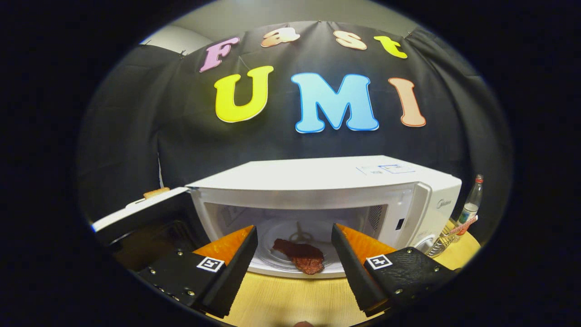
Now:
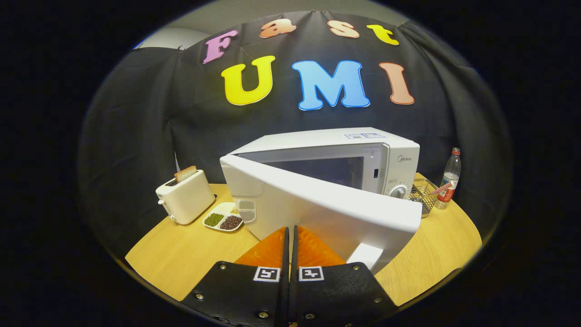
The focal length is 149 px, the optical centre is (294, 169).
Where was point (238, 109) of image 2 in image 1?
[226, 127]
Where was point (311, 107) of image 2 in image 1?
[310, 130]
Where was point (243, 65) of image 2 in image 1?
[238, 76]
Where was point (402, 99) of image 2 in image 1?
[413, 120]
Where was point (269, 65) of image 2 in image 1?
[266, 76]
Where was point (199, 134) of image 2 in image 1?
[184, 150]
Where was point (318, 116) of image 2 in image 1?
[319, 141]
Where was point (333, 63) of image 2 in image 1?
[338, 77]
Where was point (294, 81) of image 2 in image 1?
[292, 96]
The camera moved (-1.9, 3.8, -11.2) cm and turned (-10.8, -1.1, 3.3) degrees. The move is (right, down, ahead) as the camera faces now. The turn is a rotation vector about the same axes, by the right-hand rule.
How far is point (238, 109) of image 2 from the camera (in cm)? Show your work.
In image 1: (226, 127)
Lens distortion: too large to triangulate
Depth ~ 65.3 cm
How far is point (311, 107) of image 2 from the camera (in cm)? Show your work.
In image 1: (310, 130)
Lens distortion: too large to triangulate
Depth ~ 62.1 cm
